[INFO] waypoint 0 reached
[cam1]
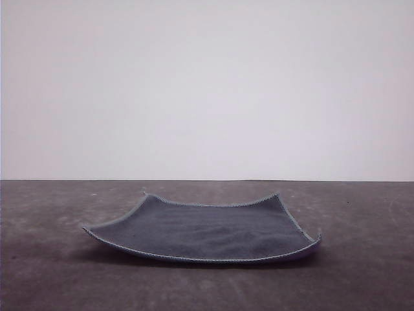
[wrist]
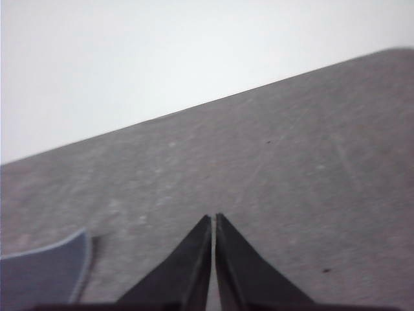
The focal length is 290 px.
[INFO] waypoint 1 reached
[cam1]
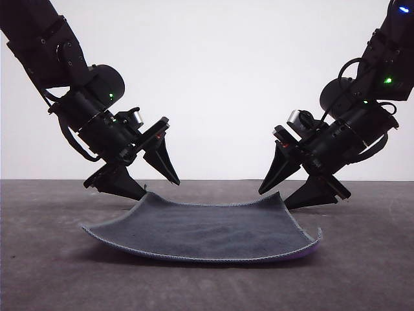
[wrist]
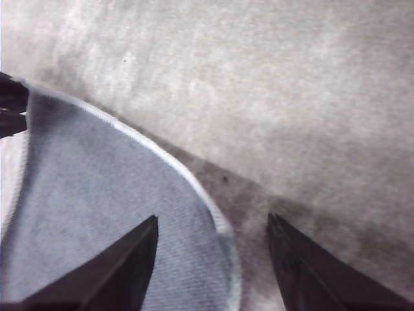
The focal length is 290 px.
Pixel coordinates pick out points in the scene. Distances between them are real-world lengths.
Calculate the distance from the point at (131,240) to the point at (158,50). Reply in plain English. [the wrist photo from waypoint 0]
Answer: As the crow flies, the point at (131,240) to the point at (158,50) is 46.7 centimeters.
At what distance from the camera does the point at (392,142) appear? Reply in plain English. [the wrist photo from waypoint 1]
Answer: The range from the camera to the point at (392,142) is 10.4 centimeters.
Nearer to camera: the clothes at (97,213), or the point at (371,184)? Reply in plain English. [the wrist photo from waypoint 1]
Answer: For the clothes at (97,213) versus the point at (371,184), closer to the camera is the point at (371,184).
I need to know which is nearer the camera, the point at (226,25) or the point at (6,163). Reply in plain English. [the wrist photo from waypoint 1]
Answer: Of the point at (226,25) and the point at (6,163), the camera is closer to the point at (226,25).
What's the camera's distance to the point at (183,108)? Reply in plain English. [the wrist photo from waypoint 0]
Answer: The point at (183,108) sits 73.5 centimeters from the camera.
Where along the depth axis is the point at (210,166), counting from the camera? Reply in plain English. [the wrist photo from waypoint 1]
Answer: The point at (210,166) is at a depth of 15.0 centimeters.
